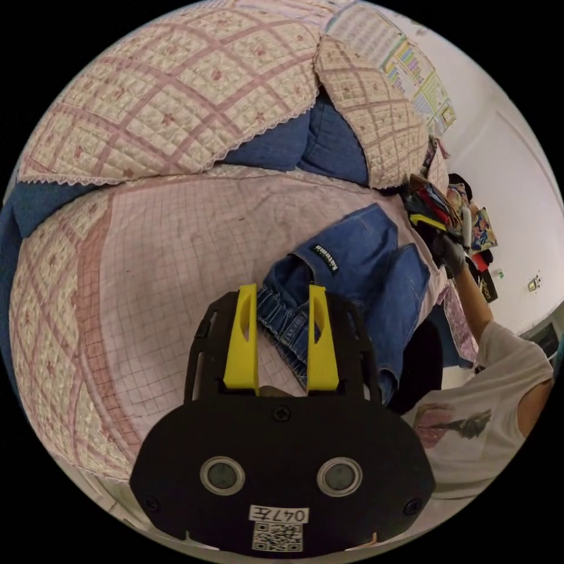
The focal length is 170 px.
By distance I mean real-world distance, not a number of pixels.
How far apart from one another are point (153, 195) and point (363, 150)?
799 mm

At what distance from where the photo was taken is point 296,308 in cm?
27.4

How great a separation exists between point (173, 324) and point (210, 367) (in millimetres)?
212

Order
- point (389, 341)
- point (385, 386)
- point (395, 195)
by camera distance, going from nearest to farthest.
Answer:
point (385, 386), point (389, 341), point (395, 195)

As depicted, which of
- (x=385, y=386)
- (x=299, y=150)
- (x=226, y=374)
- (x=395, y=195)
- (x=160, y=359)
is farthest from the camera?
(x=395, y=195)

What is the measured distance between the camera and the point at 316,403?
0.162 ft

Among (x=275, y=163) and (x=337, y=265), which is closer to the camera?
(x=337, y=265)

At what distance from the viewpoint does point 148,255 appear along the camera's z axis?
0.242m

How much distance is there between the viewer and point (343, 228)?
438 millimetres

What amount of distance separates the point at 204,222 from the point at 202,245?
62mm

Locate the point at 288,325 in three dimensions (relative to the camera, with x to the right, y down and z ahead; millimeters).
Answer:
(6, 63, 261)

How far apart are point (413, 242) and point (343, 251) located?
68.5 centimetres

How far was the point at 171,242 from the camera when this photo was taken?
270 mm

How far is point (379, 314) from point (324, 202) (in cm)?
40.2

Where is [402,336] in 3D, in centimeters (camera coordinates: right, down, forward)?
(29.8, 12.7, 34.0)

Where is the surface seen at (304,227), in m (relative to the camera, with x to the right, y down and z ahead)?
(0.052, -0.158, 0.420)

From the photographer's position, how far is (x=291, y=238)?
0.383 meters

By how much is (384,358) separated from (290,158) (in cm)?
67.2

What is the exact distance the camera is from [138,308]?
0.671 ft

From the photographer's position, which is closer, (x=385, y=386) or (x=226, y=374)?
(x=226, y=374)

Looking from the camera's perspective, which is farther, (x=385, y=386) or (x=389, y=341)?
(x=389, y=341)

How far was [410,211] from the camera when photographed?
745mm

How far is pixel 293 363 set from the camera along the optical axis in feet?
0.836
